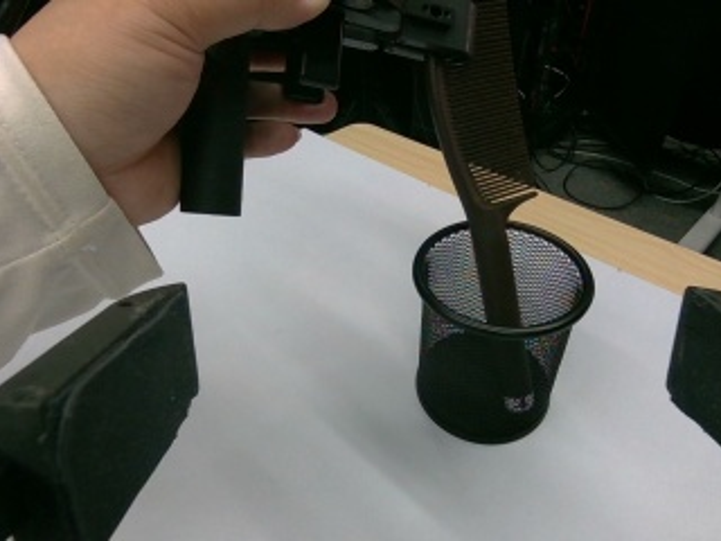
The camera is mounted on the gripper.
Of the surface at x=300, y=267 and the cup at pixel x=501, y=339, the one with the larger depth is the surface at x=300, y=267.
Comparing how far the surface at x=57, y=237 and the surface at x=303, y=391 are from the camera, the nearer is the surface at x=57, y=237.
Subtracting the depth of the surface at x=140, y=111 from that of the surface at x=591, y=59 gives 159.5 cm.
The distance separating the cup at pixel x=501, y=339 and the surface at x=57, y=219 is roughly 17.5 cm.
The depth of the surface at x=282, y=436 is 29.0 cm.
The camera is separated from the surface at x=57, y=219 by 15.9 cm.
The Euclidean distance from the surface at x=591, y=59 to the surface at x=140, y=111 measures 198.3 cm.
